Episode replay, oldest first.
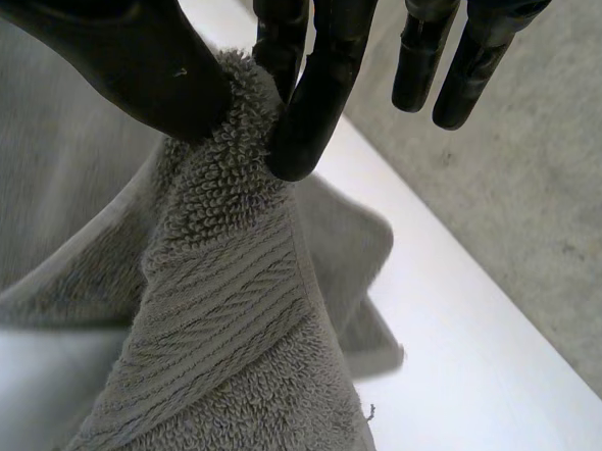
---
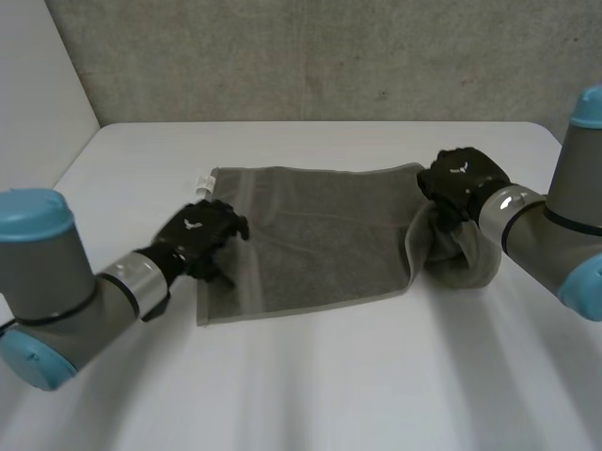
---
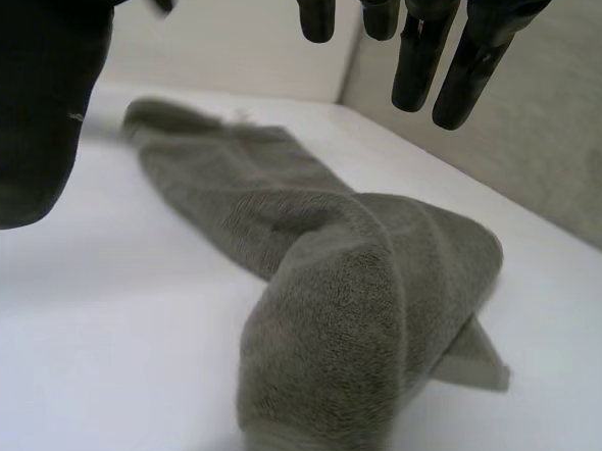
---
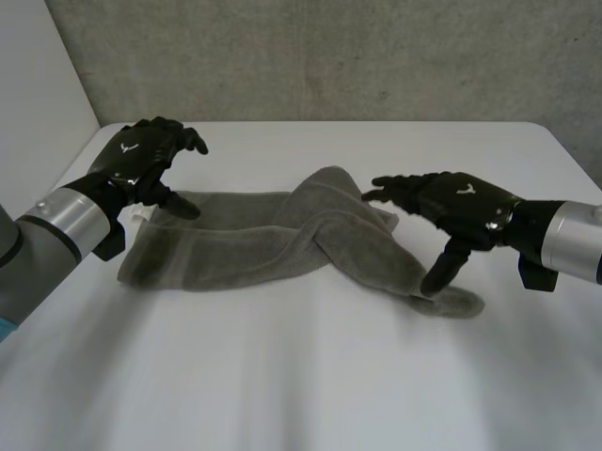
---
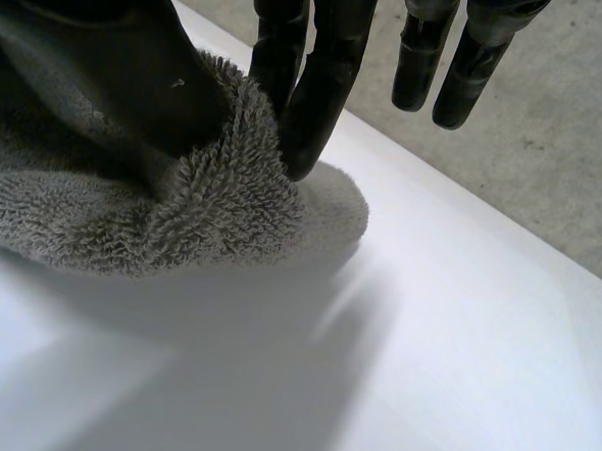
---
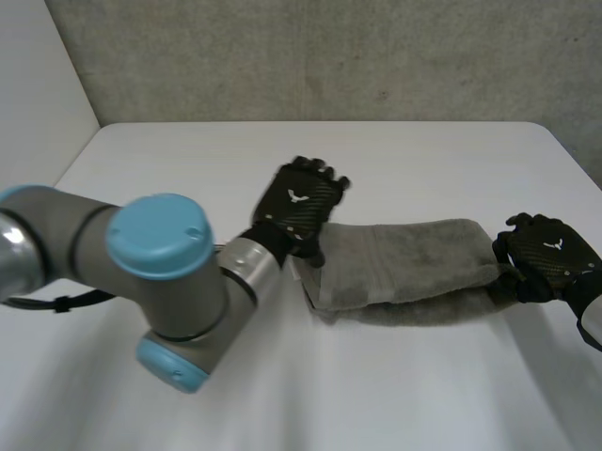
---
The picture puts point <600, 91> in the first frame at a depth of 19 inches.
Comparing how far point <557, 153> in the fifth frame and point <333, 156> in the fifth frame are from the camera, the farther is point <557, 153> in the fifth frame.
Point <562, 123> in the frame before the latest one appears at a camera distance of 23 inches.
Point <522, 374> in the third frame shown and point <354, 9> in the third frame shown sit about 33 inches from each other.
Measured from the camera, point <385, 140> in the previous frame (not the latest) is 26 inches away.
